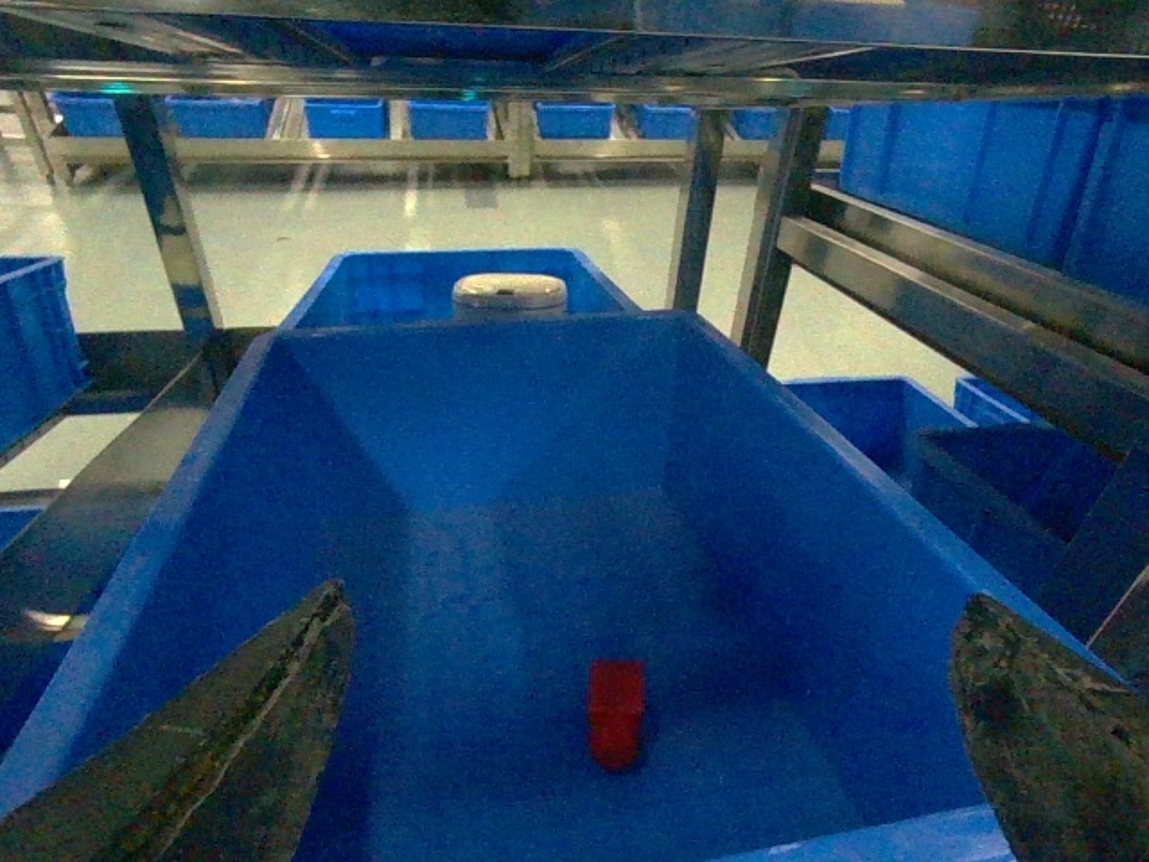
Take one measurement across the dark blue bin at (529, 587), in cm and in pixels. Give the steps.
Physical size ≈ 36.1 cm
Opposite edges: (108, 587), (1009, 587)
Apparent size = 1009 - 108 = 901 px
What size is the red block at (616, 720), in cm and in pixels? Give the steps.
Physical size ≈ 6.0 cm
Opposite edges: (616, 661), (616, 771)
Apparent size = 771 - 661 = 110 px
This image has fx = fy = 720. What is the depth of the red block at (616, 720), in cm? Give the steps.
Distance = focal length × physical size / apparent size = 720 × 6.0 / 110 = 39.3 cm
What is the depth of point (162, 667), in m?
0.278
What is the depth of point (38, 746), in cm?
21.4
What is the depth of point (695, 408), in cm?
59.0
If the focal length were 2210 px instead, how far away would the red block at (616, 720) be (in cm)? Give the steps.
Distance = focal length × physical size / apparent size = 2210 × 6.0 / 110 = 120.5 cm
